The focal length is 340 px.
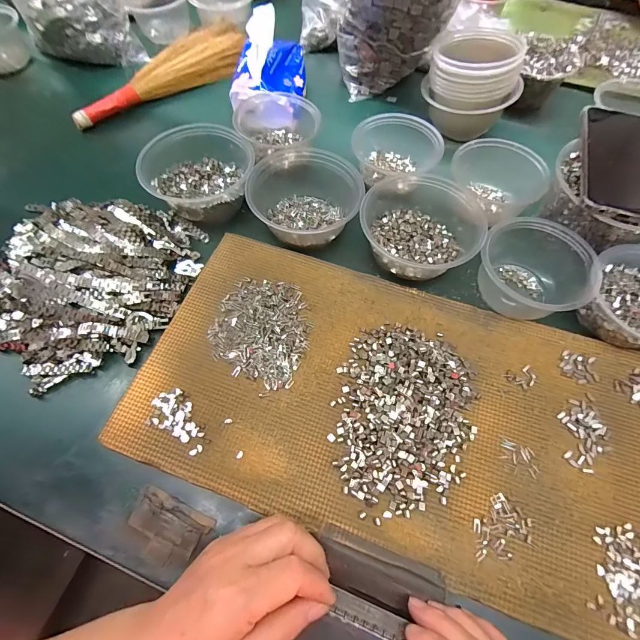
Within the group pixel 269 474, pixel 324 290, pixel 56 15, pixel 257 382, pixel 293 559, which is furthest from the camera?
pixel 56 15

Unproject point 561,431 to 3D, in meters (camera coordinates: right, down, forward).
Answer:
(0.228, 0.106, 0.321)

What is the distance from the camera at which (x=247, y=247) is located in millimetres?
415

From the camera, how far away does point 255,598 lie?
0.670 feet

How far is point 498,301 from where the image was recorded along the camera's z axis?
1.285 feet

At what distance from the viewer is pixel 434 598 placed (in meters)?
0.258

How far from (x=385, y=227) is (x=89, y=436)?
1.256ft

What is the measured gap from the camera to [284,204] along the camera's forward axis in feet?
1.454

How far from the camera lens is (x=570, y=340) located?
14.33 inches

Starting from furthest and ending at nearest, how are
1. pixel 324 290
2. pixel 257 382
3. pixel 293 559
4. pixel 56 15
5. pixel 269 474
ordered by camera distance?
pixel 56 15 → pixel 324 290 → pixel 257 382 → pixel 269 474 → pixel 293 559

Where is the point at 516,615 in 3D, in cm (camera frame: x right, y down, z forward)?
(14.9, 22.5, 25.9)

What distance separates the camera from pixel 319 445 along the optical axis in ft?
1.022

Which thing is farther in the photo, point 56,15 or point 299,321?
point 56,15

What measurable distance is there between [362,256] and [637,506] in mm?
352

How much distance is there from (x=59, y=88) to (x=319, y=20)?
0.445 m

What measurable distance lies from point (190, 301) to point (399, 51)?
1.607 ft

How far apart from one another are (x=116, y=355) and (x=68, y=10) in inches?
21.57

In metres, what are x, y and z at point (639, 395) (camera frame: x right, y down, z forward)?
(0.313, 0.074, 0.332)

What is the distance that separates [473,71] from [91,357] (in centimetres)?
58.0

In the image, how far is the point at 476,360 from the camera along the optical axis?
354 mm

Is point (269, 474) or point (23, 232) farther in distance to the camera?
point (23, 232)

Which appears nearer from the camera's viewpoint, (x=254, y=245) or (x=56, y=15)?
(x=254, y=245)

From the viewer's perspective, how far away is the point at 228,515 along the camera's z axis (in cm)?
29.2
